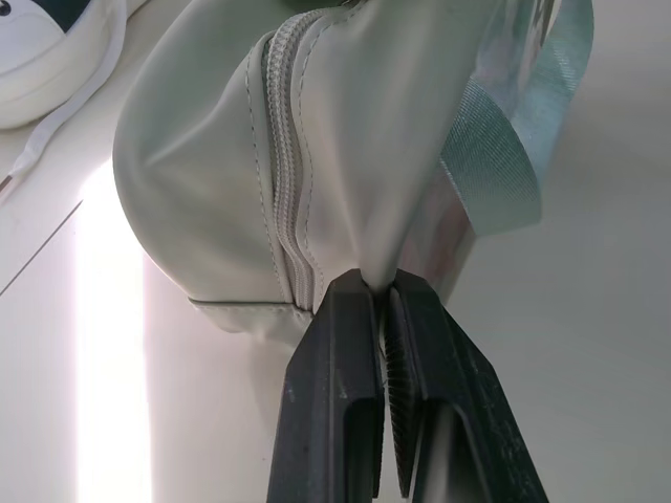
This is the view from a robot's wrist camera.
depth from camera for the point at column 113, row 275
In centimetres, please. approximately 25.2 centimetres
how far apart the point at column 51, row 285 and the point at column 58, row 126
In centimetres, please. approximately 14.3 centimetres
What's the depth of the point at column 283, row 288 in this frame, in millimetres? approximately 126 millimetres
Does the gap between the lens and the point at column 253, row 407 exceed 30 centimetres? no
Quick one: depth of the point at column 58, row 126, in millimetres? approximately 320 millimetres
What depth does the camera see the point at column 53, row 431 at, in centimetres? approximately 21.2 centimetres
